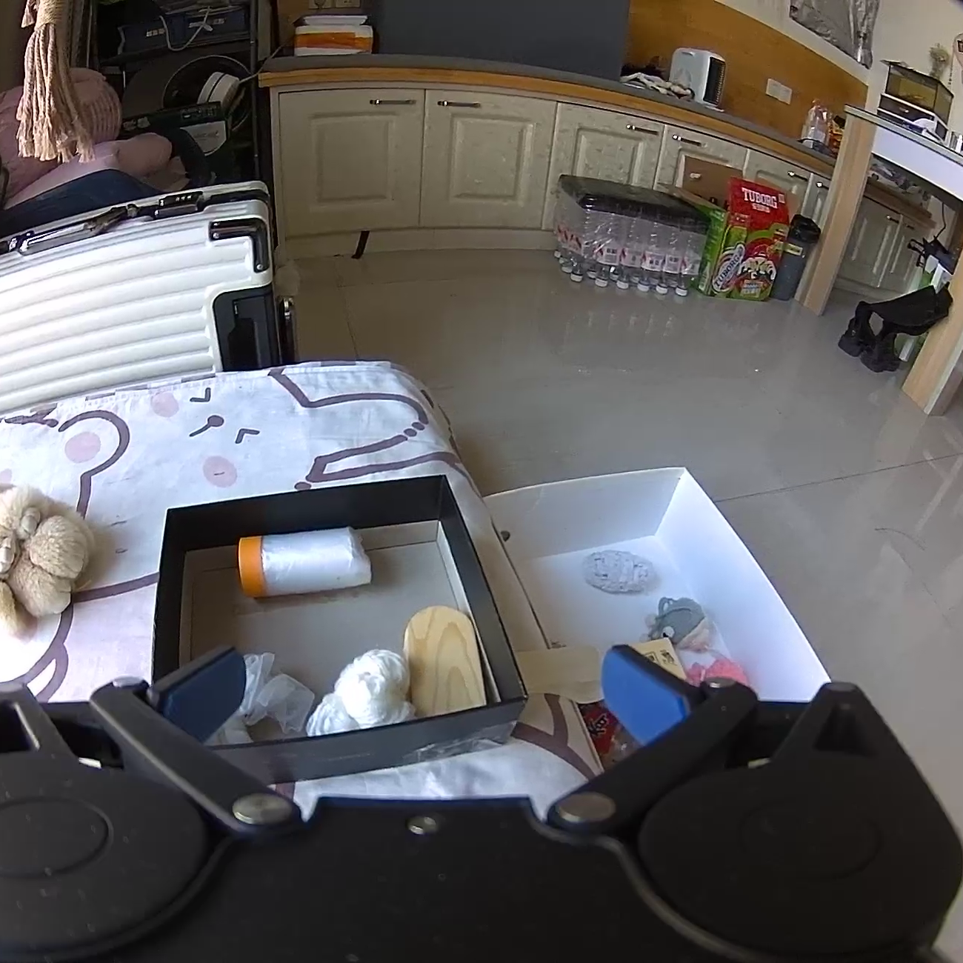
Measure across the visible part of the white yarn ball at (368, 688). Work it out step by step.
Real span ≈ 4.3 cm
Endpoints: (334, 694), (409, 682)
Apparent span = √((409 − 334)² + (694 − 682)²) = 76 px
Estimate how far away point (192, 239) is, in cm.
46.5
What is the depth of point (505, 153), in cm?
118.2
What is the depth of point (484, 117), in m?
1.10
